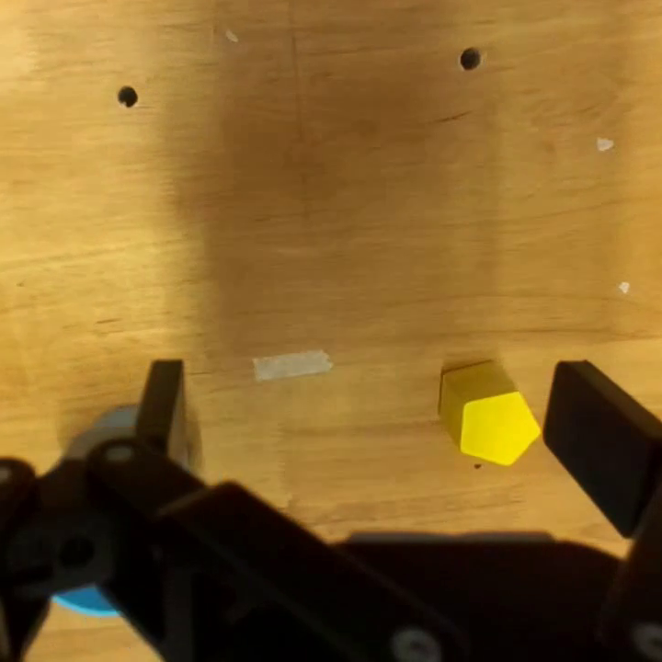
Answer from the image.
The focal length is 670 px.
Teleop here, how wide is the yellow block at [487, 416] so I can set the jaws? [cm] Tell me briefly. That'd be about 3.9 centimetres.
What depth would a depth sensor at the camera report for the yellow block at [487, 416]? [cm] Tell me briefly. Approximately 33.1 centimetres.
